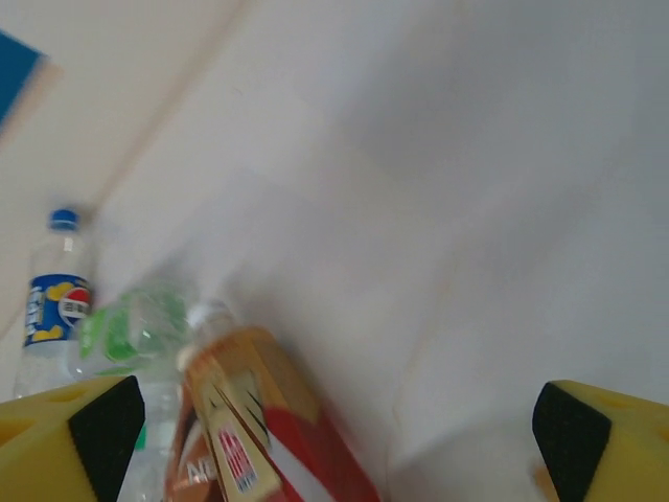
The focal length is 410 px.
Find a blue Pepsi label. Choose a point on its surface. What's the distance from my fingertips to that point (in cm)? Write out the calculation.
Where the fingertips would meet: pixel (338, 398), depth ≈ 9.4 cm
Blue Pepsi label: pixel (59, 297), depth ≈ 44.1 cm
Forward = object depth - fingertip depth = 44.1 - 9.4 = 34.7 cm
Right of the fingertips ≈ -29.7 cm
Down from the fingertips ≈ 1.7 cm
Straight-line distance = √(forward² + right² + down²) = √(34.7² + (-29.7)² + 1.7²) = 45.7 cm
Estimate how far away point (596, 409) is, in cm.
7.4
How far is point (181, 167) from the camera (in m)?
0.442
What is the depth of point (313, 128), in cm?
34.2
